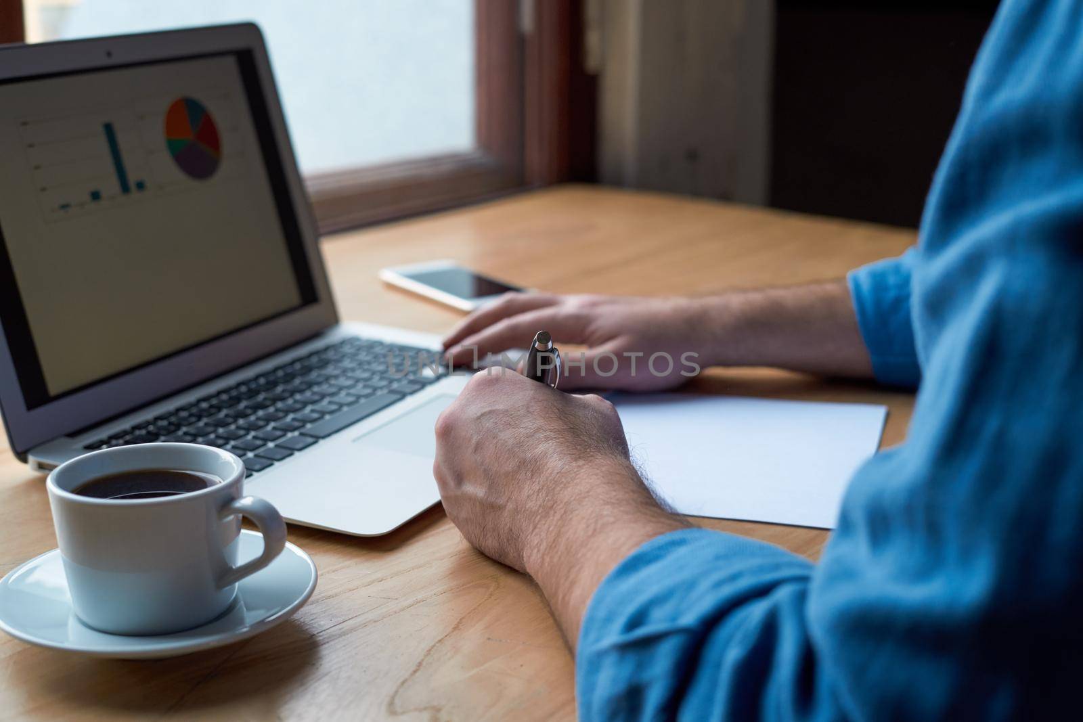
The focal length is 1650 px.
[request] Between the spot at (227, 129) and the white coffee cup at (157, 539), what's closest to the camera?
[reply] The white coffee cup at (157, 539) is the nearer one.
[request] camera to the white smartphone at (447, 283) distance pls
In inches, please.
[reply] 51.6 inches or so.
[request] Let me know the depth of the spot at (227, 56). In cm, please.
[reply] Close to 110.8 centimeters.
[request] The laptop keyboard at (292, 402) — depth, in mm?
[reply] Depth: 1013 millimeters.
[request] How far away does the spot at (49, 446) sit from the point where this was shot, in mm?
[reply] Estimated at 941 millimeters.
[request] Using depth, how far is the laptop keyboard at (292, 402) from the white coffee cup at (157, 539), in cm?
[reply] approx 26.2 centimeters
